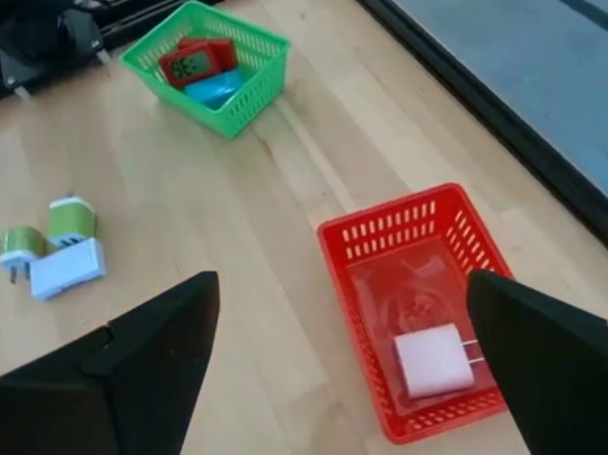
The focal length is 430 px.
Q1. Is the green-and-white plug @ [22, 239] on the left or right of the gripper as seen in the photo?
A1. left

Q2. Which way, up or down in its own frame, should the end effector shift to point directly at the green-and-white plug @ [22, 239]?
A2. down

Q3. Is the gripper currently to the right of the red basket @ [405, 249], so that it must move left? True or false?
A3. false

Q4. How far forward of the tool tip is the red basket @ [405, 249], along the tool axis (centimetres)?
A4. 22.9 centimetres

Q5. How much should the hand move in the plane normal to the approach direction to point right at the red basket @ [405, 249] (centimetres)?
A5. right by 6.9 centimetres and down by 9.5 centimetres

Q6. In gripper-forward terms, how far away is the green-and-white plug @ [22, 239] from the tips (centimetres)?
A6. 25.9 centimetres

